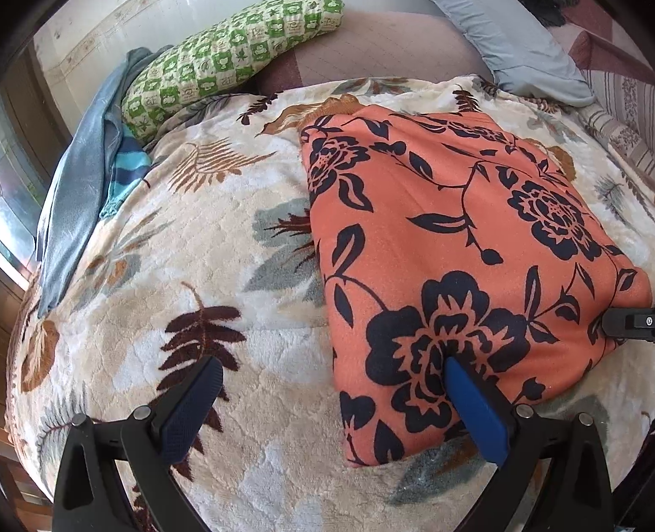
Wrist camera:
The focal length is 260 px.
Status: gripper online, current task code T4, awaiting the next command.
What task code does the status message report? Task code T4
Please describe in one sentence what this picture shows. Two black gripper arms are positioned over a bed with a cream leaf-patterned cover, on which lies a piece of orange fabric with a dark floral print, with pillows and other fabrics behind it.
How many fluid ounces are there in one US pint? There are 16 US fluid ounces in one US pint.
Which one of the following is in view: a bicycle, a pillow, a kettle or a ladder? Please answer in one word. Pillow
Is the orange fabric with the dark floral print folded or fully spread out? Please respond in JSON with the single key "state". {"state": "folded"}
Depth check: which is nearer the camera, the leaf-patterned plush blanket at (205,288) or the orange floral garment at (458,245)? orange floral garment
